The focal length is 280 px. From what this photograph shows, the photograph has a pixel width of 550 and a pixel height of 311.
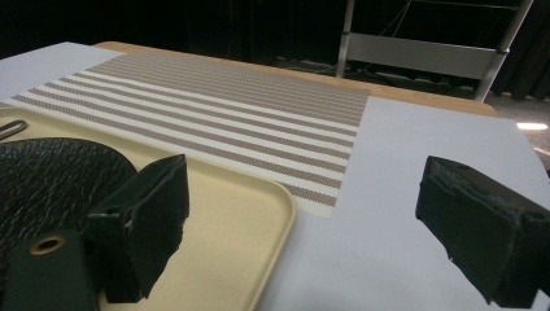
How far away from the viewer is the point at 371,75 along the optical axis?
6.721ft

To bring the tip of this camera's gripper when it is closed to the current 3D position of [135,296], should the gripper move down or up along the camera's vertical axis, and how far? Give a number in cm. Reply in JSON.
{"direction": "down", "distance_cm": 2.7}

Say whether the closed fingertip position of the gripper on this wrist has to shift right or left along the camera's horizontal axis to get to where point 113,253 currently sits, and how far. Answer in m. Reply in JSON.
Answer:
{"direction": "left", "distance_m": 0.045}

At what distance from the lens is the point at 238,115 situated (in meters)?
0.349

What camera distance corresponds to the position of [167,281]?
177mm

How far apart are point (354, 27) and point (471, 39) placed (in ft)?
2.217

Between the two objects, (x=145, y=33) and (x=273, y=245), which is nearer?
(x=273, y=245)

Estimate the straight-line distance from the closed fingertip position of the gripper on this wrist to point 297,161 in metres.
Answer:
0.168

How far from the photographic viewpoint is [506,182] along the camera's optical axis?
261 mm

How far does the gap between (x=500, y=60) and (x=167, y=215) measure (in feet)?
5.696

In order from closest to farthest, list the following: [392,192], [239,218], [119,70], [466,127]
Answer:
1. [239,218]
2. [392,192]
3. [466,127]
4. [119,70]

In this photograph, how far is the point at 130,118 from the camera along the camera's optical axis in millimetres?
340

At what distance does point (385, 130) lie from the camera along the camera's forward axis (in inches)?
12.99

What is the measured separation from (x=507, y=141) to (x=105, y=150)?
41.9cm

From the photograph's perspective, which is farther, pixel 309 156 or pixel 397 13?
pixel 397 13

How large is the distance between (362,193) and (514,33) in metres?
1.574

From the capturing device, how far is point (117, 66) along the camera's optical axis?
0.478 metres

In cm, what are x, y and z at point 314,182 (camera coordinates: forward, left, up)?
(25.6, -3.6, -2.4)

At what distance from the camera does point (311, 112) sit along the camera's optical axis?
0.361m

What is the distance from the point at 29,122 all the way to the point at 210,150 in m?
0.220

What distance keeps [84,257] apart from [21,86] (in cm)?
49.8

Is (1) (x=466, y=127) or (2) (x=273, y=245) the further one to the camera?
(1) (x=466, y=127)

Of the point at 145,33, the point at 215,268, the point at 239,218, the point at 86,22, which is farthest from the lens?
the point at 145,33

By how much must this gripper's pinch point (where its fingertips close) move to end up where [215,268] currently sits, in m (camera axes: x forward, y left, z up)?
(0.073, 0.047, -0.068)

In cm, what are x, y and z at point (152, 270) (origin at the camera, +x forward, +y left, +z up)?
(7.2, 3.1, -2.9)

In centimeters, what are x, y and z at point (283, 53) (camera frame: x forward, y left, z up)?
(222.9, -7.1, 80.3)

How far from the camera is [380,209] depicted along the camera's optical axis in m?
0.231
